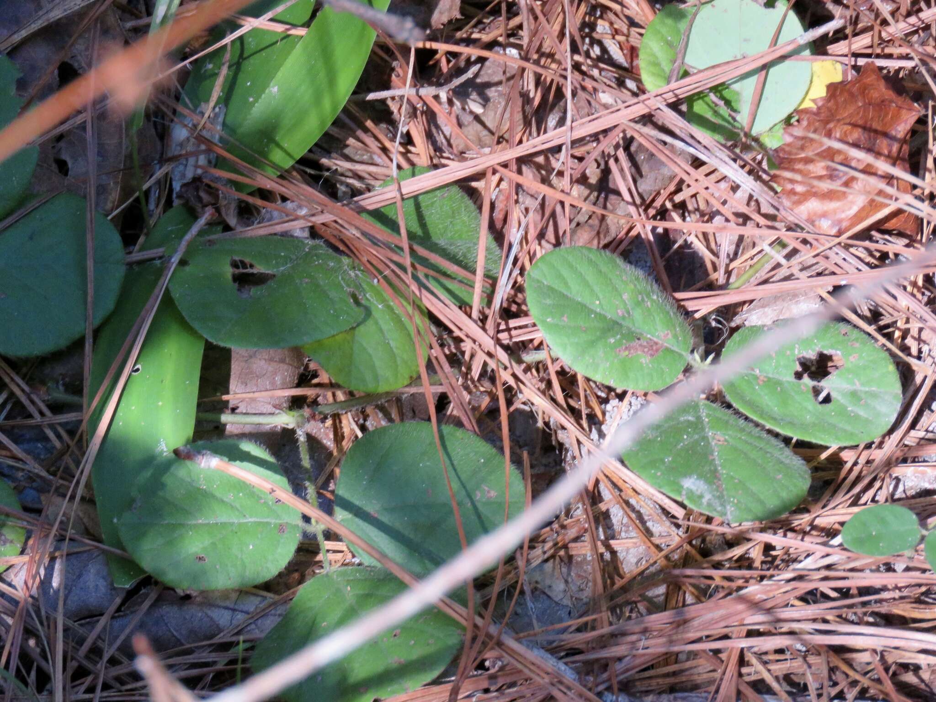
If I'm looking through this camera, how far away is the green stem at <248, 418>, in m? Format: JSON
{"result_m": 0.230}
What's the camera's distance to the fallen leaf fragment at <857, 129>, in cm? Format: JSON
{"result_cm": 23.2}
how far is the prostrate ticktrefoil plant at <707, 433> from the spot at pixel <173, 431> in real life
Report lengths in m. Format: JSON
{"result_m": 0.130}
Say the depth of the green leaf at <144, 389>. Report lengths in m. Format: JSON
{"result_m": 0.224}
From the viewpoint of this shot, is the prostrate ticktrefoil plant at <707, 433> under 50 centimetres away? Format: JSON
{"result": true}
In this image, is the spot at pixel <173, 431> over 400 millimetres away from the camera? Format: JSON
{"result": false}
